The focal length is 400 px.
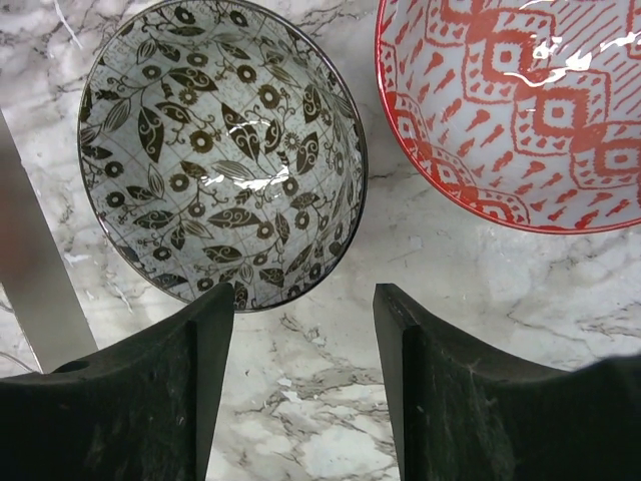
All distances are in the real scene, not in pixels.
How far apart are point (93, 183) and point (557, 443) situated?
6.92 inches

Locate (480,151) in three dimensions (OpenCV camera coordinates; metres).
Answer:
(0.063, -0.036, 0.157)

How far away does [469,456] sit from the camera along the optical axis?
66mm

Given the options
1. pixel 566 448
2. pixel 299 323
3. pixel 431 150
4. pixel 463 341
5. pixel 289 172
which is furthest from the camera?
pixel 299 323

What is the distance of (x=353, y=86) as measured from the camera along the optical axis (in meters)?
0.182

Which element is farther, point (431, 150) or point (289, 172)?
point (289, 172)

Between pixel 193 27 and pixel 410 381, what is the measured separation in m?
0.140

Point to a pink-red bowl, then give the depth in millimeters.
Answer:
(522, 111), 157 millimeters

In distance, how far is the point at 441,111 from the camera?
0.509ft

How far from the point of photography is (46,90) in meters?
0.217

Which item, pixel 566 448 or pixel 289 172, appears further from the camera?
pixel 289 172

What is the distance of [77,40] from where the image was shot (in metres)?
0.205

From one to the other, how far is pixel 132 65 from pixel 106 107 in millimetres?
20

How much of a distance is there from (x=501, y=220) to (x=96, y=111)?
0.514 feet

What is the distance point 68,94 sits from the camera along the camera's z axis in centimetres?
21.5

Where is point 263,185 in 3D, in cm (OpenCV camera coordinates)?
(-2.9, -2.8, 19.4)

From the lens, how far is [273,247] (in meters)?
0.188

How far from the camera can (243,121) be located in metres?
0.187
